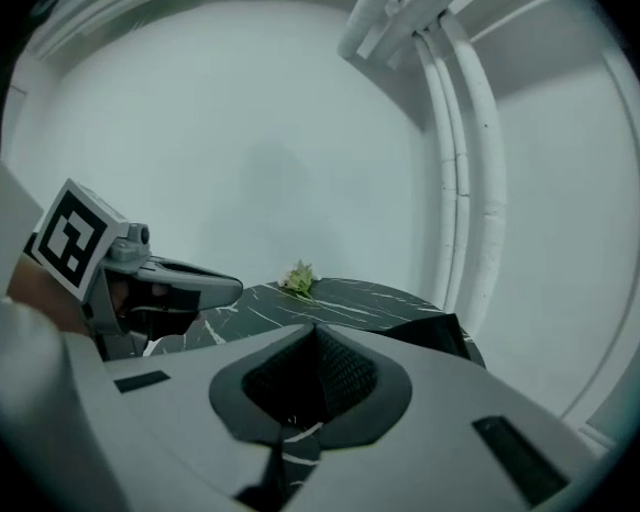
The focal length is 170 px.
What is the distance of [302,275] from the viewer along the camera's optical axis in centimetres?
67.1

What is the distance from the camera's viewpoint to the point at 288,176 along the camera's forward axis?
670 millimetres

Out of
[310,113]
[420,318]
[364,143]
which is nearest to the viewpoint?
[420,318]

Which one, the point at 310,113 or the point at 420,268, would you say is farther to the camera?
the point at 420,268

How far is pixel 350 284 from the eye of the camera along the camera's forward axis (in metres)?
0.703

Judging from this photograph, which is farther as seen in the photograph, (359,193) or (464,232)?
(359,193)

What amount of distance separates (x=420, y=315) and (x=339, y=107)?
0.955 meters

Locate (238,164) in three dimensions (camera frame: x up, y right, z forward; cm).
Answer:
(39.2, -35.3, 60.9)

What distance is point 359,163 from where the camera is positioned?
724mm

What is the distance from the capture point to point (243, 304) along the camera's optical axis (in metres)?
0.530

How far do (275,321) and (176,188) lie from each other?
0.708m

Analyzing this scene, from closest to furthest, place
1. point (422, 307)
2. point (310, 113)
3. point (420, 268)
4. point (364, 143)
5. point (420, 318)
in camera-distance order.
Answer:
1. point (420, 318)
2. point (422, 307)
3. point (310, 113)
4. point (364, 143)
5. point (420, 268)

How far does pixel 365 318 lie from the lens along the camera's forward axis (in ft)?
1.478

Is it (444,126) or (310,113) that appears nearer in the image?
(444,126)

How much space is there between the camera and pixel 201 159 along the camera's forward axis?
0.564 m

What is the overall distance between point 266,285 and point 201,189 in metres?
0.510

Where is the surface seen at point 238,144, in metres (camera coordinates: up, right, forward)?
(0.482, -0.357, 0.588)

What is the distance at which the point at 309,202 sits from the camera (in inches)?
28.19

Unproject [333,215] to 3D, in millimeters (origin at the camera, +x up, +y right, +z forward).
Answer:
(186, 64, 751)

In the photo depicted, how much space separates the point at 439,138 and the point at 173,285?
0.877m

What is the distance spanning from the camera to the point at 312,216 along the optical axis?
2.400 feet

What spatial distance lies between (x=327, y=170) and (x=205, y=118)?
632 millimetres

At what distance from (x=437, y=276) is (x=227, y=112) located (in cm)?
118.4
